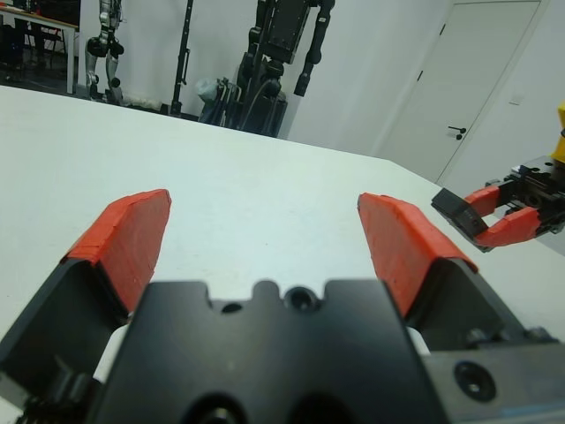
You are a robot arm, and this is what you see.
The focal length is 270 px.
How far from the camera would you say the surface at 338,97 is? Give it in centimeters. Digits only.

349

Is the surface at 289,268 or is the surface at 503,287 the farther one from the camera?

surface at 503,287

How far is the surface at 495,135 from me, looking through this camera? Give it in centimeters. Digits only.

274

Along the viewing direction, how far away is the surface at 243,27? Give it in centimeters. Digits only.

303

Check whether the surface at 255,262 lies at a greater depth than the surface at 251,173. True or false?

False.

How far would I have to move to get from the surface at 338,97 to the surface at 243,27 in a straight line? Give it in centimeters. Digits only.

142

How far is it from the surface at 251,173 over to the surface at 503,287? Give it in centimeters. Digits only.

39

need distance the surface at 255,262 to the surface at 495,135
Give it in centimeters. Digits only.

360

